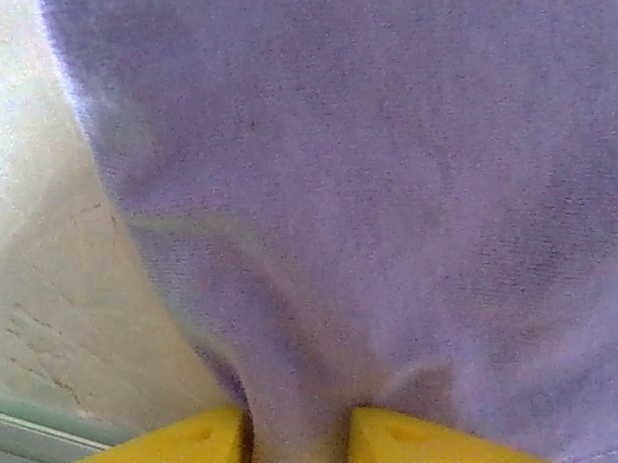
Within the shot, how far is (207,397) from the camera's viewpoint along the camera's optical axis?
0.286 ft

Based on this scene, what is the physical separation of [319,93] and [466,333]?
43 millimetres

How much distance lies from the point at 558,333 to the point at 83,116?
0.251ft

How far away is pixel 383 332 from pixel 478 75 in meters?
0.039

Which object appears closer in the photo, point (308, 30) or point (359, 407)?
point (308, 30)

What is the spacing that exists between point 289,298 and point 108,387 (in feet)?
0.117

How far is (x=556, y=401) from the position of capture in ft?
0.291

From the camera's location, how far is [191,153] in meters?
0.070

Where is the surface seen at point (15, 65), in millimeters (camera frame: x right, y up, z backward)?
(-39, 22, -68)

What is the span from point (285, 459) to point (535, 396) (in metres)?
0.043

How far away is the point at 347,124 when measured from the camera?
7.0 centimetres

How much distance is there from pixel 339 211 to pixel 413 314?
21 mm

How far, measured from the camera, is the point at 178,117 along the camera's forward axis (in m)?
0.069

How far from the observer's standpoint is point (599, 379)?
3.43 inches

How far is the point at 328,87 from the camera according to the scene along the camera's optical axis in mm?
68

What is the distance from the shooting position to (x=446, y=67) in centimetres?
6.7

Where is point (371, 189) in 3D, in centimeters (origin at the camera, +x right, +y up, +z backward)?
(0.9, 0.6, -7.3)

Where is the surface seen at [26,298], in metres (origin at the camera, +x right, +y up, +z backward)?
(-0.044, -0.011, -0.081)

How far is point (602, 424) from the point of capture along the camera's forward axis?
90 millimetres
